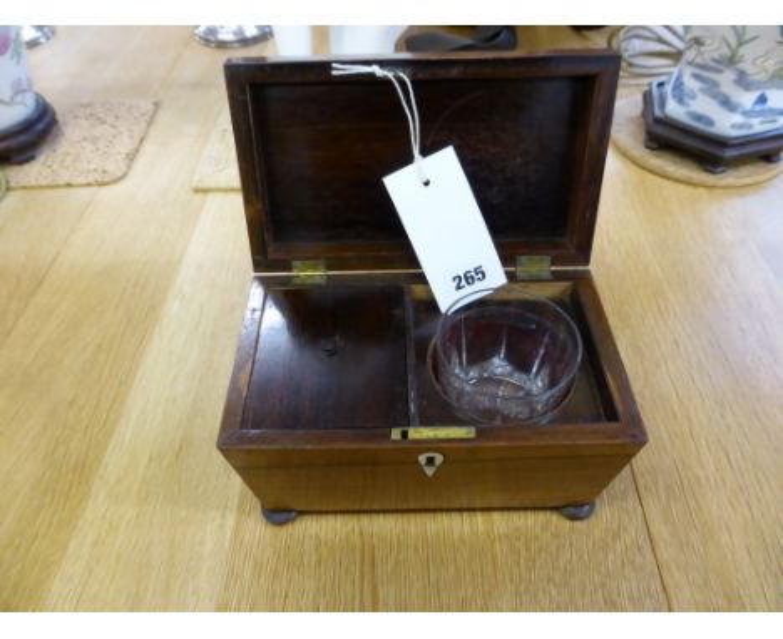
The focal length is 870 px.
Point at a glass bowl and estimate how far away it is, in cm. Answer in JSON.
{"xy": [506, 358], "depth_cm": 59.1}
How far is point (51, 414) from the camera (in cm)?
60.5
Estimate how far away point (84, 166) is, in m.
0.81
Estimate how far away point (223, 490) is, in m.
0.56
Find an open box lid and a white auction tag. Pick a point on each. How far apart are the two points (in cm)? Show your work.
Open box lid: at (370, 141), depth ≈ 54.6 cm
White auction tag: at (445, 230), depth ≈ 54.4 cm
Difference across the image ≈ 7.4 cm
Depth difference = 54.6 - 54.4 = 0.2 cm
Total distance = √(difference across the image² + depth difference²) = √(7.4² + 0.2²) = 7.4 cm
